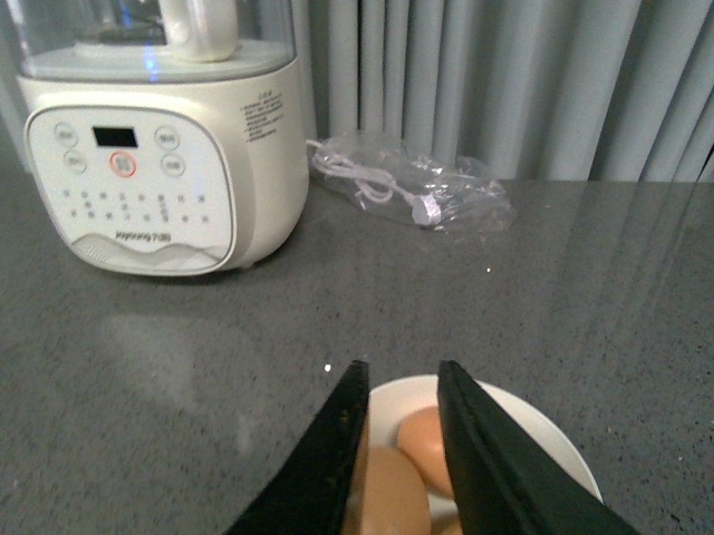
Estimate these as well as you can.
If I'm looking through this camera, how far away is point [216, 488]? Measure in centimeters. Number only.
22.7

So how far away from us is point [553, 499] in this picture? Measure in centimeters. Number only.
6.1

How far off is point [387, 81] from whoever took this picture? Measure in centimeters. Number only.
55.4

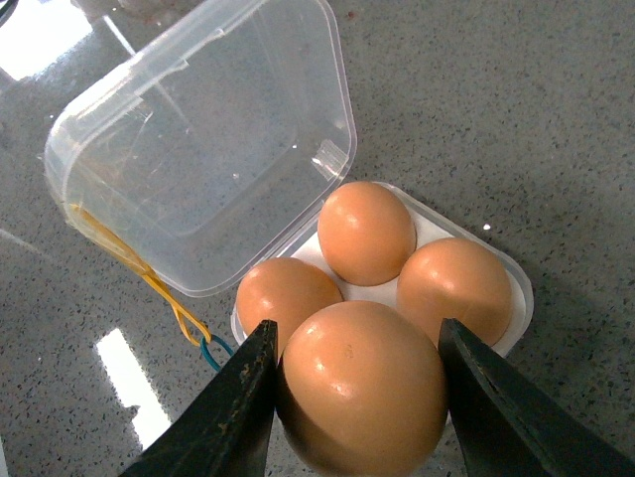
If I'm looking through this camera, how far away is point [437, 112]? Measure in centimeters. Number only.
26.0

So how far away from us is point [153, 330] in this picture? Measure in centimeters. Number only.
23.7

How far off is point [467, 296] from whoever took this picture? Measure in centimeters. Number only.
13.0

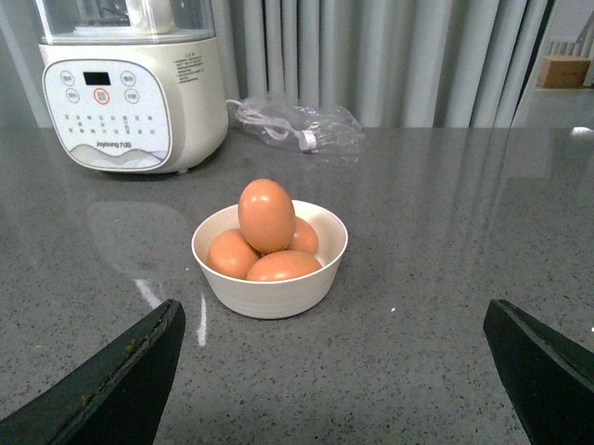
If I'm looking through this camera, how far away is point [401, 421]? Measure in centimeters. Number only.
20.3

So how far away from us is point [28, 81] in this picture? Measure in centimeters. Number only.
67.1

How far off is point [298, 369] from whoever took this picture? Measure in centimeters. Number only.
23.3

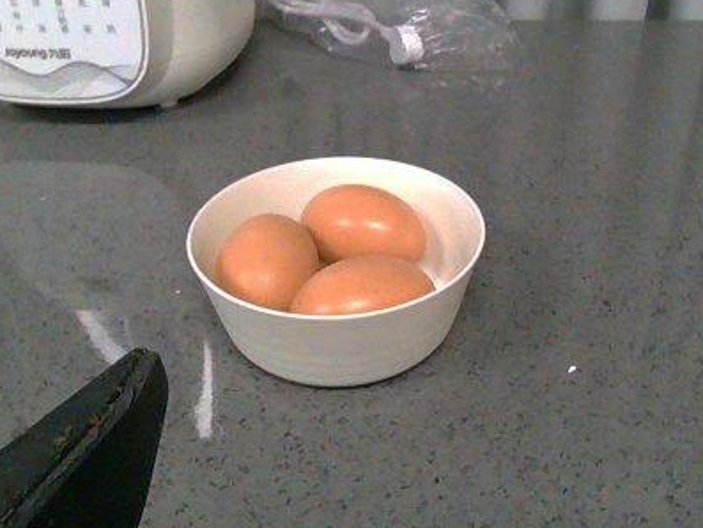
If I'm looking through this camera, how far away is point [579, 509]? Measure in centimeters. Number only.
22.6

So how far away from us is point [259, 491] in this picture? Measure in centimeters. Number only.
23.8

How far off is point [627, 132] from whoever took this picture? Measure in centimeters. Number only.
46.0

